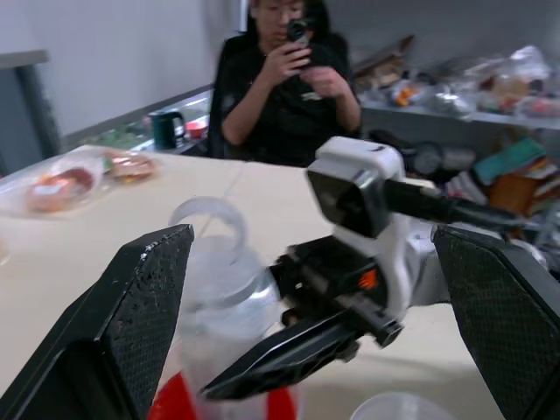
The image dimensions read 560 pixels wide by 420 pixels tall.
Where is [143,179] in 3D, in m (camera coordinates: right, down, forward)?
(-0.247, -0.060, 0.630)

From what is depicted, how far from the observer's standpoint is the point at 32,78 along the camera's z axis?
84.9 cm

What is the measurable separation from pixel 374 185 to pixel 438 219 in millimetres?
32

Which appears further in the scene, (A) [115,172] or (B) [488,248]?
(A) [115,172]

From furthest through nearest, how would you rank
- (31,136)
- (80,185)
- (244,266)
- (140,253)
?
1. (31,136)
2. (80,185)
3. (244,266)
4. (140,253)

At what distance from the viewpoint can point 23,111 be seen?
2.878 feet

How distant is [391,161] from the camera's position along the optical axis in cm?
16.8

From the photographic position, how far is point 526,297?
0.211ft

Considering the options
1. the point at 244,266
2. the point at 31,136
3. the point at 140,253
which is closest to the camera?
the point at 140,253

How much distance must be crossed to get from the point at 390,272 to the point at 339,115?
0.886 meters

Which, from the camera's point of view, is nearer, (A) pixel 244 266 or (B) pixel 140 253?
(B) pixel 140 253

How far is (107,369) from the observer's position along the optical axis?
0.059 metres

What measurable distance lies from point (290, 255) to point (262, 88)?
813 millimetres

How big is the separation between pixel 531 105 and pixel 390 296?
4.890 ft

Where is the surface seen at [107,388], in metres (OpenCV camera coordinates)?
(-0.030, 0.031, 0.061)

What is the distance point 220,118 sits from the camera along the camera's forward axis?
3.410 feet

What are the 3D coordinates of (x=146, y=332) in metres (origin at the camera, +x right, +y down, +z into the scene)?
(-0.027, 0.025, 0.071)

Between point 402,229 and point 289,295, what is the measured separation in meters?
0.073

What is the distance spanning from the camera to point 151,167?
2.093 feet

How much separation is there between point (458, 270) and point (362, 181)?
0.082m

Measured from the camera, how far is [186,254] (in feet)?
0.313

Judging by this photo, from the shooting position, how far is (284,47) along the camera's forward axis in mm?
876

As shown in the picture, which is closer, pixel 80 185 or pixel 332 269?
pixel 332 269
